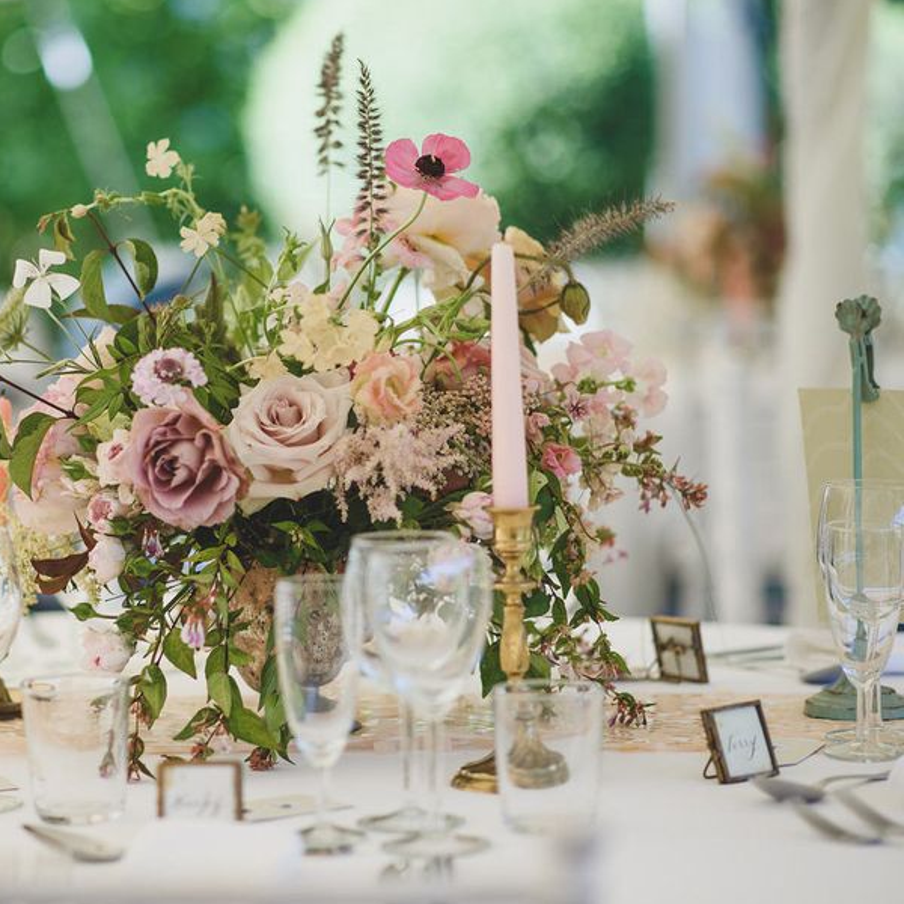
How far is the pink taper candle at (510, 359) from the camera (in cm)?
190.5
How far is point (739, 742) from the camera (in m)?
1.986
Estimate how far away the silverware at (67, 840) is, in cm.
180.2
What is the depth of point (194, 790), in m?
1.864
